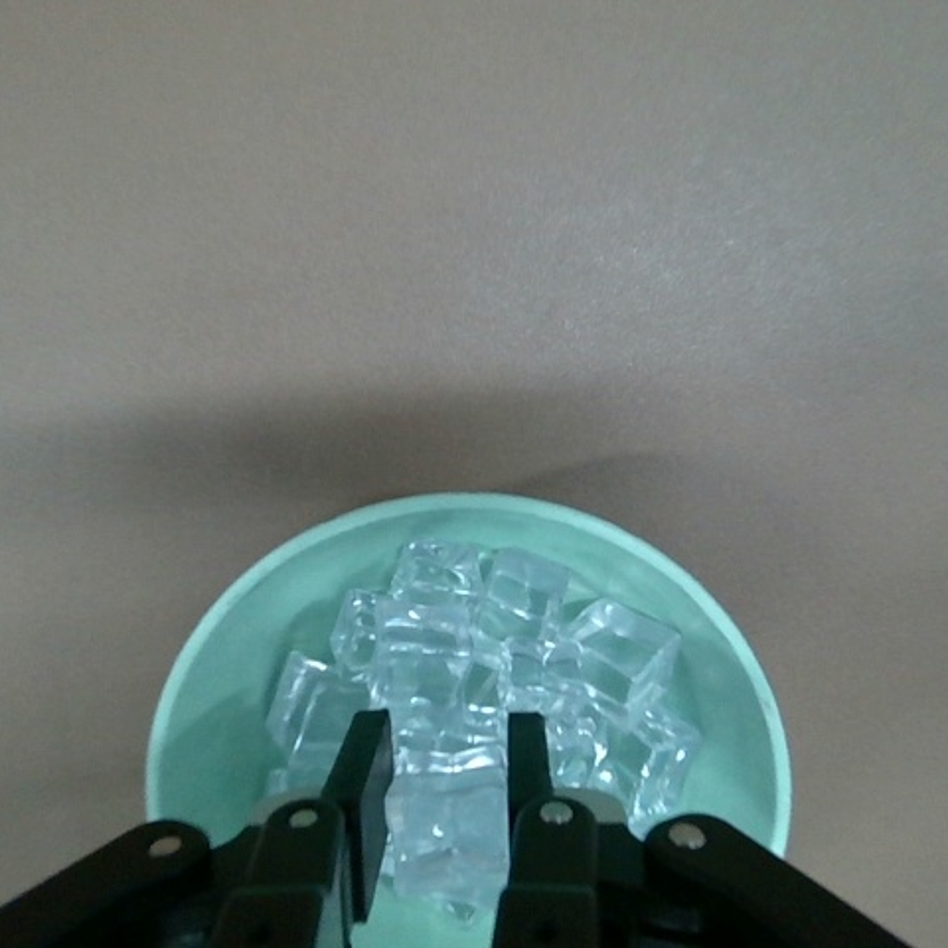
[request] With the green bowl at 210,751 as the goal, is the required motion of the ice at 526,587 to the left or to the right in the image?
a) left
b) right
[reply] a)
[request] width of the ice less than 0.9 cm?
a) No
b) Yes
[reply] a)
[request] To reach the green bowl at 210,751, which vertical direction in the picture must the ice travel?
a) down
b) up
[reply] a)
